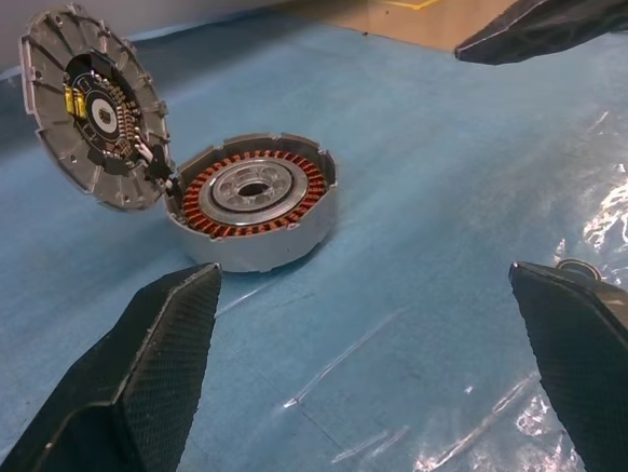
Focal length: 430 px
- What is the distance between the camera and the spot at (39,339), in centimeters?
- It's 19.7 centimeters away.
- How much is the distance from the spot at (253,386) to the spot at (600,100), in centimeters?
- Estimated: 30.6 centimeters.
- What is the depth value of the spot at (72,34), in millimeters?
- Close to 183 millimeters.
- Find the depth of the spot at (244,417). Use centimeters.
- The depth is 15.9 centimeters.
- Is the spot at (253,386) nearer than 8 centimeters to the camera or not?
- Nope
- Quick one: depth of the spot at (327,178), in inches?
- 9.2 inches from the camera.
